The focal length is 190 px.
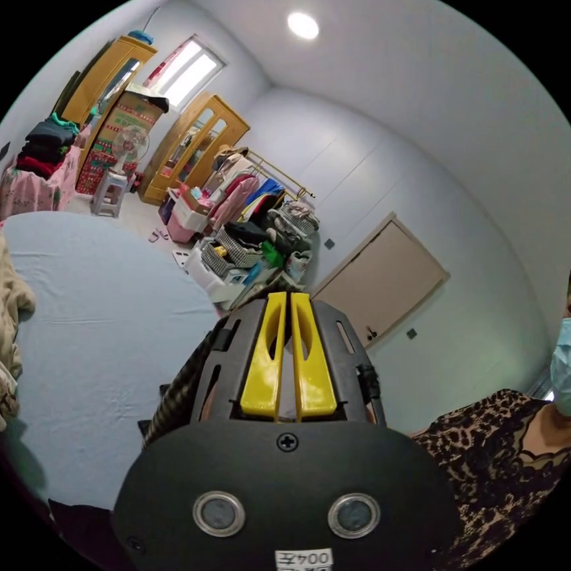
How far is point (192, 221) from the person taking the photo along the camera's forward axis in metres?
2.703

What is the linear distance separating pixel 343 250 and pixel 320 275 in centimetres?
53.9

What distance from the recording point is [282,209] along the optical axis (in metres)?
2.608

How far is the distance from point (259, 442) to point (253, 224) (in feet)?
8.311

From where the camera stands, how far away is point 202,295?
1038mm

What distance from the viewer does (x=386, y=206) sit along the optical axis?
2.589 meters

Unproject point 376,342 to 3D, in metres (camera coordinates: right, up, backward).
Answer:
(1.464, -0.899, -2.722)

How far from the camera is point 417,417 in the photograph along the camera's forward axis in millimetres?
2378

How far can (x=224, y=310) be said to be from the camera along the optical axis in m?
2.394

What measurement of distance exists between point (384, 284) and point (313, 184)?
1.976m

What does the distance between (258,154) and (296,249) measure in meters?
2.115

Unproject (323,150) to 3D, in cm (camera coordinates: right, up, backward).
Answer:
(65.8, 236.6, -276.5)

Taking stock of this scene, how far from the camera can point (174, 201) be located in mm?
2779

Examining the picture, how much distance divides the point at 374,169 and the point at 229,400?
352.6 centimetres

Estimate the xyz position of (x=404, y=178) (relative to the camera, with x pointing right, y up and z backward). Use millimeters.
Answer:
(1937, 1792, -2442)

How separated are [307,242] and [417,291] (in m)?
1.910

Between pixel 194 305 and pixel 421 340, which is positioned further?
pixel 421 340

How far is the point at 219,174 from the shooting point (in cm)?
284.2

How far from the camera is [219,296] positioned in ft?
7.225

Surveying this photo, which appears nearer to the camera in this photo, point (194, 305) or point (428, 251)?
point (194, 305)
